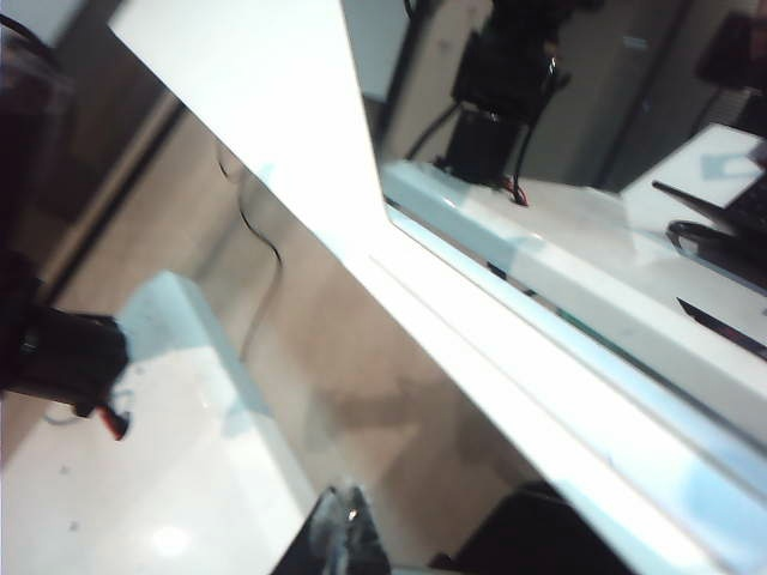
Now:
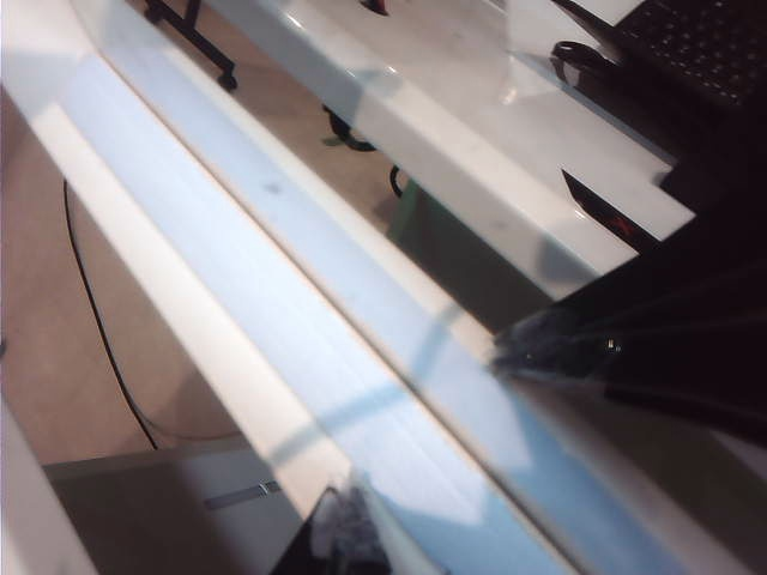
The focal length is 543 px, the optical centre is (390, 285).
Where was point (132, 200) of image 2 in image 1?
[411, 292]
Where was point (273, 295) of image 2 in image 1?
[497, 331]
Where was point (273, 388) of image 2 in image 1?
[501, 376]
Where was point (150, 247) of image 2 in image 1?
[424, 313]
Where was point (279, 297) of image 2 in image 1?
[500, 332]
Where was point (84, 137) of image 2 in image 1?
[381, 264]
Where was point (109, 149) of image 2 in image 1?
[396, 269]
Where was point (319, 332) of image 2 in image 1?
[525, 347]
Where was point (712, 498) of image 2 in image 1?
out of view
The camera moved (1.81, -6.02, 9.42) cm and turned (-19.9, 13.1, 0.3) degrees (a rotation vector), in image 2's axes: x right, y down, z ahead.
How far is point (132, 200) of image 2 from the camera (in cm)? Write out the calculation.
Same point in image 1: (411, 292)
Lens distortion: small
Without the rotation = (411, 292) rotated by (19.9, -13.1, -0.3) degrees = (281, 94)
Parallax in x = 281 - 132 = 149 px
Pixels from centre = 281 - 390 = -109 px
Depth = (focal length · move right - pixels from centre · move ahead) / parallax = (543 · 1.81 - (-109) · 9.42) / 149 = (982.83 - (-1026.78)) / 149 = 2009.61 / 149 = 13.5 cm
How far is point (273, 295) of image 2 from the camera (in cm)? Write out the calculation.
Same point in image 1: (497, 331)
Lens distortion: small
Without the rotation = (497, 331) rotated by (19.9, -13.1, -0.3) degrees = (371, 139)
Parallax in y = 139 - 295 = -156 px
Pixels from centre = 139 - 285 = -146 px
Depth = (focal length · move down - pixels from centre · move ahead) / parallax = (543 · (-6.02) - (-146) · 9.42) / (-156) = (-3268.86 - (-1375.32)) / (-156) = -1893.54 / (-156) = 12.1 cm
